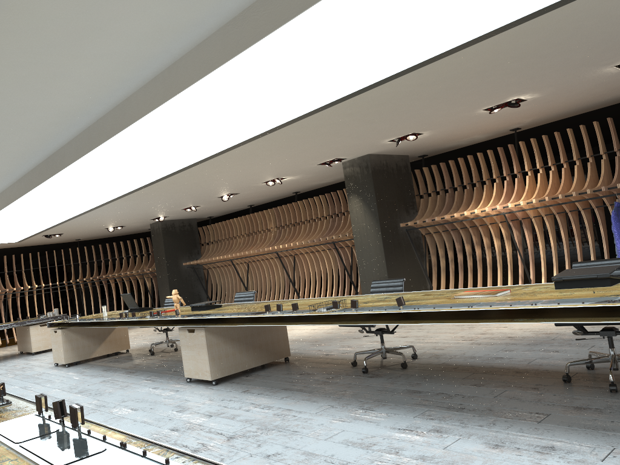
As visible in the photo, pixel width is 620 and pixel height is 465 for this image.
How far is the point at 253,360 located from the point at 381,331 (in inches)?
62.4

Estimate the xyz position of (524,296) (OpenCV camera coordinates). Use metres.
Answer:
(1.40, 0.48, 3.51)

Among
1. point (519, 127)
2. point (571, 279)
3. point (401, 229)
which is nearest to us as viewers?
point (571, 279)

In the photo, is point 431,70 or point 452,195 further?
point 452,195

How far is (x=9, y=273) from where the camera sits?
26.6 meters

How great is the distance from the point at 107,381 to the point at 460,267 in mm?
5903

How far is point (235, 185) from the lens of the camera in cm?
1031

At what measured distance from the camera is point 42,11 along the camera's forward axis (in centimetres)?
297

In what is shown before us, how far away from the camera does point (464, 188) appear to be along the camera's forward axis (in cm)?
1639

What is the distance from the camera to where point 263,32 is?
10.4 ft

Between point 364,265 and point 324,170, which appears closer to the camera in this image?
point 364,265

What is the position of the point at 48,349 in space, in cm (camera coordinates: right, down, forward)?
(-576, 278, 1182)

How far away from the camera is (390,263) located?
29.5ft

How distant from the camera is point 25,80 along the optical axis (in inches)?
152

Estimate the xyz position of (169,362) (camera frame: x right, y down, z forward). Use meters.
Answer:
(-2.05, 2.02, 7.81)

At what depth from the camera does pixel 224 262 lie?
14.3 meters

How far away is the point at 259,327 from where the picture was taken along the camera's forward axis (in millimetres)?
6258

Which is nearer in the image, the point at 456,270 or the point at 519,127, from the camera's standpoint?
the point at 519,127

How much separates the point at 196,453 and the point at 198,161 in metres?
3.66

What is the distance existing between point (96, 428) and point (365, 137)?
6.32m

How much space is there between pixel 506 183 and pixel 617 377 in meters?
5.04

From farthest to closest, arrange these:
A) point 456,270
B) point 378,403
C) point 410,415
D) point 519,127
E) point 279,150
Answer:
point 456,270, point 519,127, point 279,150, point 378,403, point 410,415

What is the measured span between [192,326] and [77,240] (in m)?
12.5
